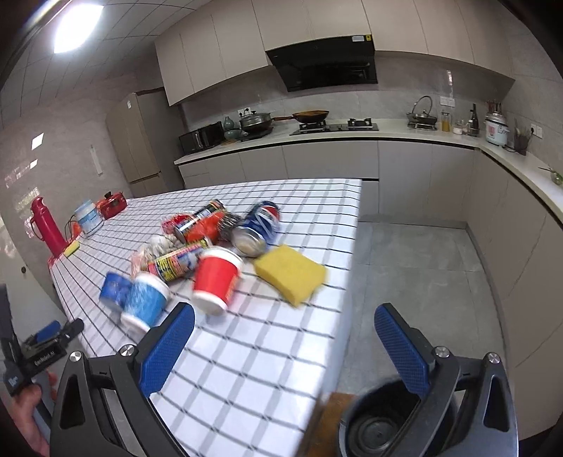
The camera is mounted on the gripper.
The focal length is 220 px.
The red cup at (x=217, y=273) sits 0.276 m from the camera.
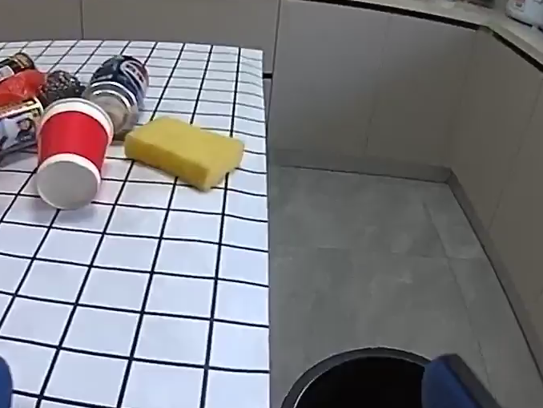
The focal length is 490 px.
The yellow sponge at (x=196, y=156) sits 0.428 m from the camera.
